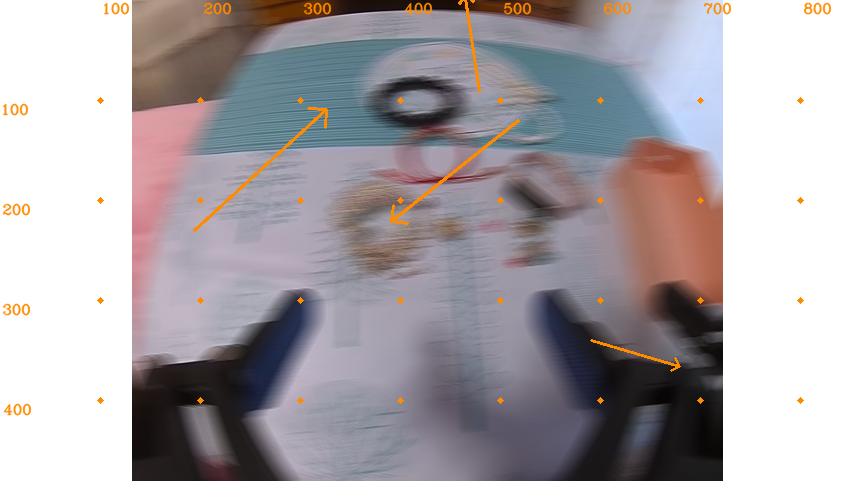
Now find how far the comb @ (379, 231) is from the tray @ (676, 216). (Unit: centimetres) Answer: I'd say 31.7 cm.
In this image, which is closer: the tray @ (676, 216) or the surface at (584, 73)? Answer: The tray @ (676, 216) is nearer.
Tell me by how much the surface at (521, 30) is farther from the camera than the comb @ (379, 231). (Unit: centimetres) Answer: Close to 16.2 cm.
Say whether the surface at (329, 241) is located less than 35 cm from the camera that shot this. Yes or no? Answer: yes
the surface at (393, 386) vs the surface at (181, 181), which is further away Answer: The farther one is the surface at (181, 181).
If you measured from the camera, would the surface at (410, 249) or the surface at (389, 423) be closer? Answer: The surface at (389, 423), by the look of it.
